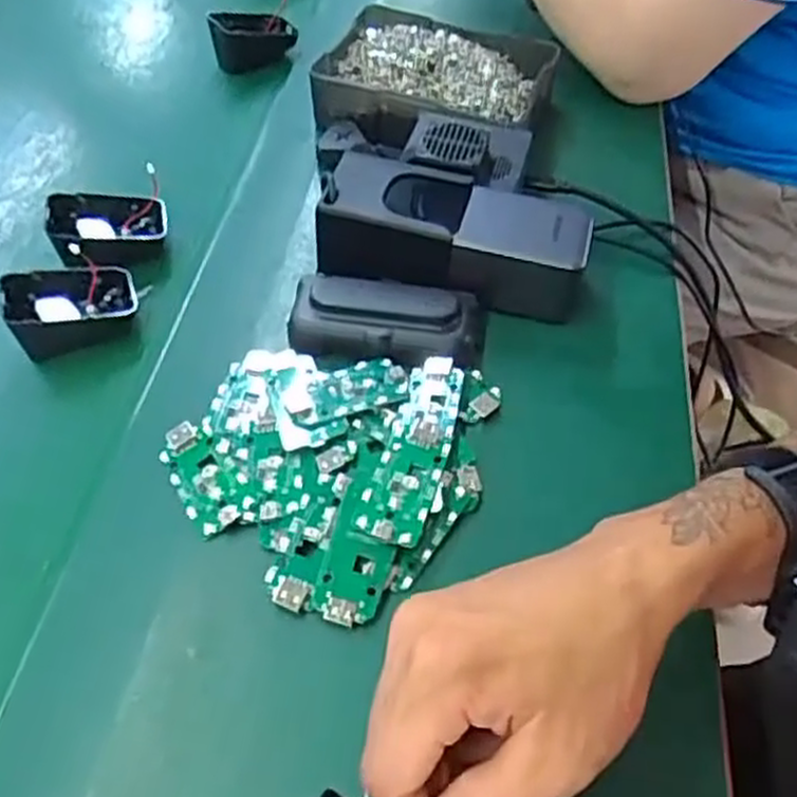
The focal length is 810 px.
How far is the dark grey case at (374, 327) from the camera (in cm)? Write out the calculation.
Opposite edges: (290, 312), (484, 335)
True size ≈ 11.1 cm
Size in pixels = √((484 - 290)² + (335 - 312)²) = 195 px
Distance = focal length · true size / size in pixels = 810 · 11.1 / 195 = 46.1 cm
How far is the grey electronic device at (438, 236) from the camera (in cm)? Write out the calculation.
Opposite edges: (318, 206), (585, 268)
True size ≈ 16.5 cm
Size in pixels = √((585 - 318)² + (268 - 206)²) = 274 px
Distance = focal length · true size / size in pixels = 810 · 16.5 / 274 = 48.8 cm
